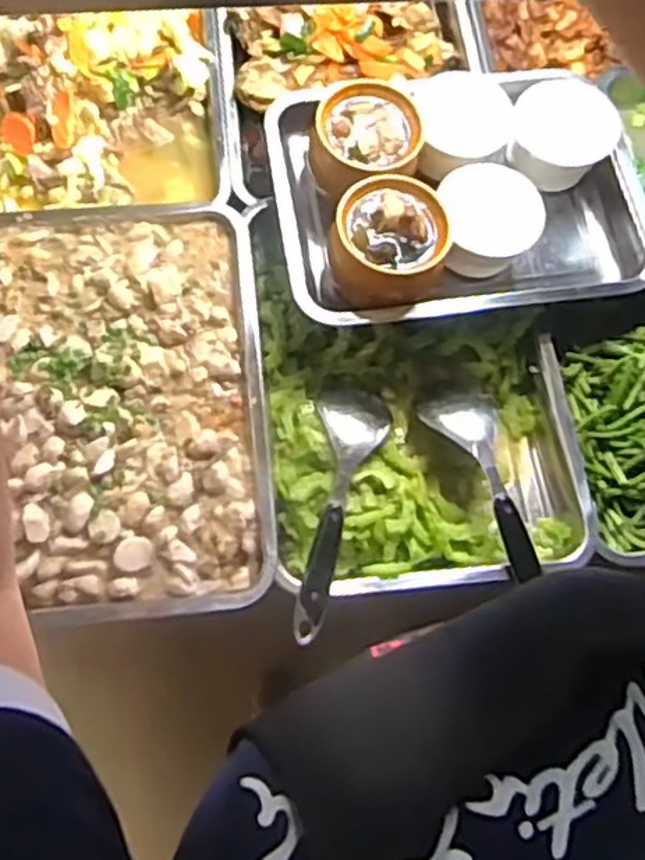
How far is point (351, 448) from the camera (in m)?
0.694
